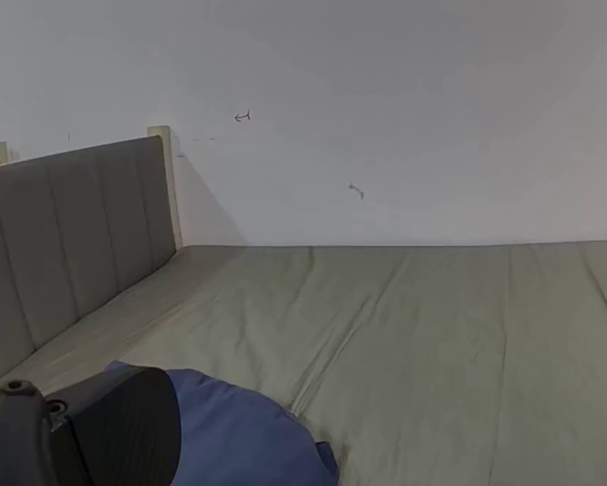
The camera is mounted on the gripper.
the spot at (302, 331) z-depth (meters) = 0.749
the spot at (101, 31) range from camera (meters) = 1.159
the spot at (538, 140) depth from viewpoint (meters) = 0.955
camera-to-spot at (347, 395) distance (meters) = 0.564
